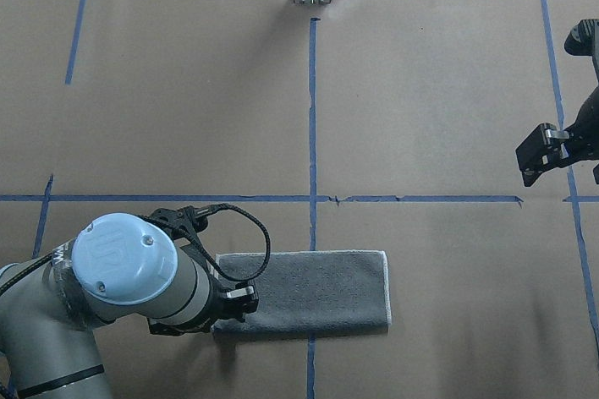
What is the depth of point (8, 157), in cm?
92.4
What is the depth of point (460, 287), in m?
0.849
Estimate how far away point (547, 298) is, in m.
0.847
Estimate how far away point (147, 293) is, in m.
0.510
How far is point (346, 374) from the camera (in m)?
0.802
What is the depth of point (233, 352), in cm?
81.5
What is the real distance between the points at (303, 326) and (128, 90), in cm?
49.5
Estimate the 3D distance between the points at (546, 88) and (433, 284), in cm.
40.1
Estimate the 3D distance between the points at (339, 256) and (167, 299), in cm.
35.5
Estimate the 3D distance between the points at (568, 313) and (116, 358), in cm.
63.3
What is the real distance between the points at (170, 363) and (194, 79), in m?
0.472
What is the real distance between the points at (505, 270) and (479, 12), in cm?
48.0
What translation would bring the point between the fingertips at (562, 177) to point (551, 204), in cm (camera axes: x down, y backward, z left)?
1.5, -17.0, -5.1
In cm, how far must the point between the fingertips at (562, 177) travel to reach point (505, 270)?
17.9
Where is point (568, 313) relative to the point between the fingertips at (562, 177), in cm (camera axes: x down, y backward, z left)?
17.4, -10.9, -5.3
